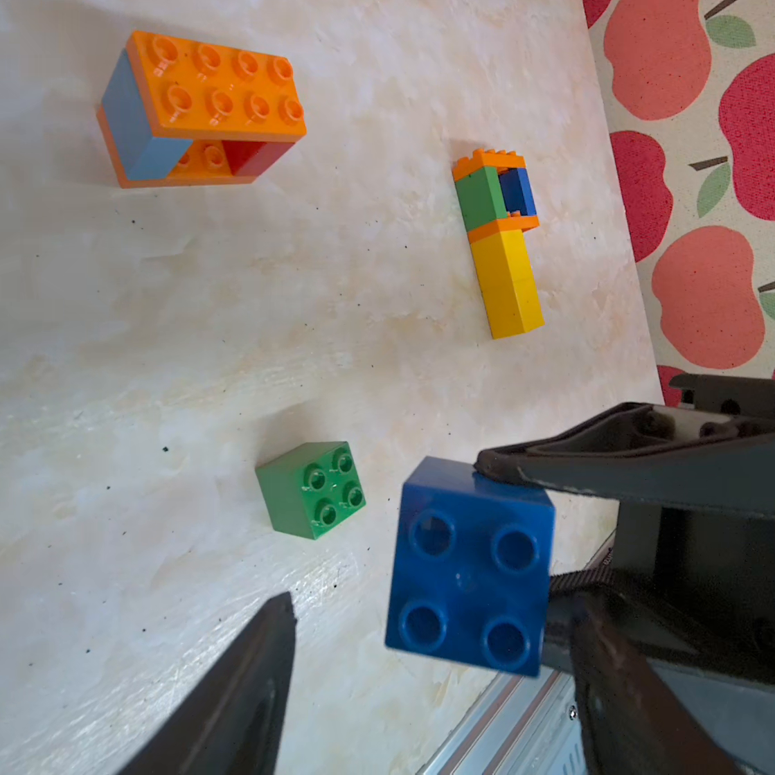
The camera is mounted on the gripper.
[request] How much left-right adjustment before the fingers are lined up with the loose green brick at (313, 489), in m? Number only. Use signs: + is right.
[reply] -0.053
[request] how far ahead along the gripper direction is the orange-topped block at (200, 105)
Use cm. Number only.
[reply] 13.6
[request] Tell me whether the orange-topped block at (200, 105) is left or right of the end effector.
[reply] left
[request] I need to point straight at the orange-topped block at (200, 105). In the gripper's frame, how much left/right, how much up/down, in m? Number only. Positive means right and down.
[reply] [-0.088, -0.086]
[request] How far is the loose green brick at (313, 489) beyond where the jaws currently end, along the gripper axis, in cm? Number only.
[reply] 9.7
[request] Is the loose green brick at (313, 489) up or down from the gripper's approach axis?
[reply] down
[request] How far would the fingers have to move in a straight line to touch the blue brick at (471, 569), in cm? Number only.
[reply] 1.3
